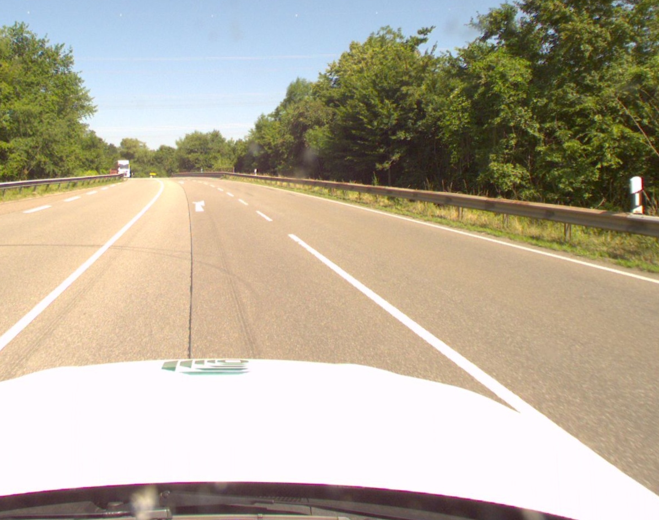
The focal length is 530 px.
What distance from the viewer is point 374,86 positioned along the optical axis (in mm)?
30821

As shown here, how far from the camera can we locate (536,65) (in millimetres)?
20668

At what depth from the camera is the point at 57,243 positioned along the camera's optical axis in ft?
31.3

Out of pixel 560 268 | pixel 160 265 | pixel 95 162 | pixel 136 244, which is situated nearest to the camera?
pixel 160 265

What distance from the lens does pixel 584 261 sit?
9145 millimetres

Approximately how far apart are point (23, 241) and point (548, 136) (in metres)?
17.7

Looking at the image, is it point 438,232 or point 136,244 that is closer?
point 136,244

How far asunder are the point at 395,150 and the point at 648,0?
13698 millimetres

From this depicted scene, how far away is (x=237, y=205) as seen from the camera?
19.4 m

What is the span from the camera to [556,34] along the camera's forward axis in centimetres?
1951

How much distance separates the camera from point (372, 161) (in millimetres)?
35585

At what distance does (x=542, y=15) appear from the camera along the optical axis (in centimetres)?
1864

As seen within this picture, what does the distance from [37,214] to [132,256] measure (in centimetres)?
876

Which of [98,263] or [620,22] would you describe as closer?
[98,263]

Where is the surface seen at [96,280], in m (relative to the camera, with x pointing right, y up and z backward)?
(-3.07, -0.32, -6.74)

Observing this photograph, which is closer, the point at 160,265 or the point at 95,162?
the point at 160,265

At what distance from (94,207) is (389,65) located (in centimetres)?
1950

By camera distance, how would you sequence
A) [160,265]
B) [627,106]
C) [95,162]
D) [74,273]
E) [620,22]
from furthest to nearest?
[95,162] → [620,22] → [627,106] → [160,265] → [74,273]

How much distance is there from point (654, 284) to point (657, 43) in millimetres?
16162

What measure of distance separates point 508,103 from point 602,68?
3.53 meters

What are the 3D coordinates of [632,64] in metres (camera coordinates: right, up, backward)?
(9.03, 6.05, -18.36)

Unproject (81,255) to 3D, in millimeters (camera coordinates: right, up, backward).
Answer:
(-4049, -17, -8270)

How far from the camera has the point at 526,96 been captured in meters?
19.2
